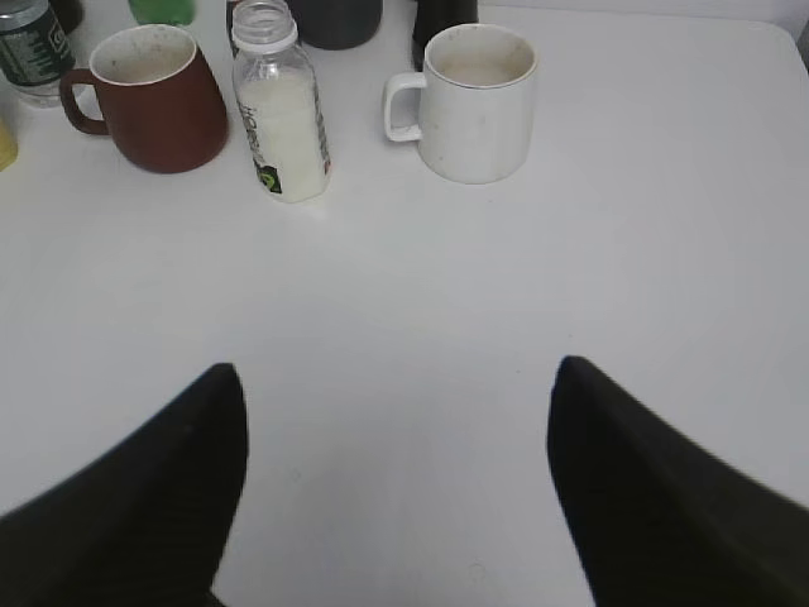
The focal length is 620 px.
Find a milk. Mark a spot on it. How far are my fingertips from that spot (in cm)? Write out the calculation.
Where the fingertips would meet: at (401, 410), depth: about 12.1 cm
Milk: at (281, 106), depth: about 39.8 cm
Forward = object depth - fingertip depth = 39.8 - 12.1 = 27.7 cm
Right of the fingertips: about -8.0 cm
Down from the fingertips: about -13.6 cm
Distance = sqrt(forward^2 + right^2 + down^2) = sqrt(27.7^2 + (-8.0)^2 + (-13.6)^2) = 31.9 cm
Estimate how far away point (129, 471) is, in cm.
8.1
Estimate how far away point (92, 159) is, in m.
0.496
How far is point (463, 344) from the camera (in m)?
0.389
